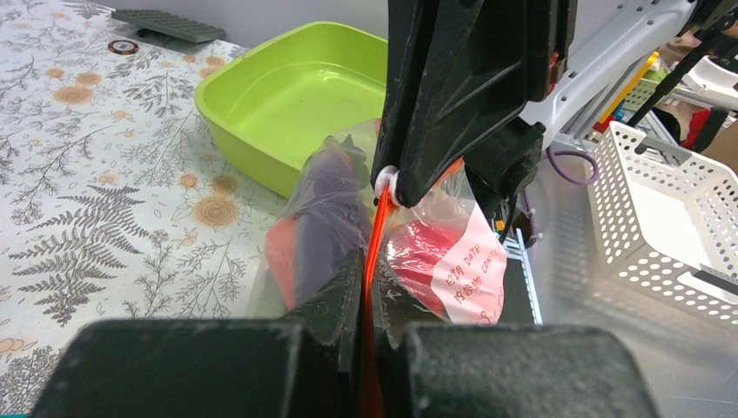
does the spot at x=477, y=31 sit further than 30 cm away from the lens
Reply YES or NO. NO
Give the 3D distance separating the spot at x=563, y=279 and the spot at x=464, y=42. 41.8 cm
I'd like the distance from the camera to the spot at x=494, y=252. 19.2 cm
Taking depth into account, what's the distance between the spot at x=477, y=31 and the spot at x=327, y=163? 9.5 cm
How much farther off is the spot at x=130, y=269 than the spot at x=327, y=163? 14.2 cm
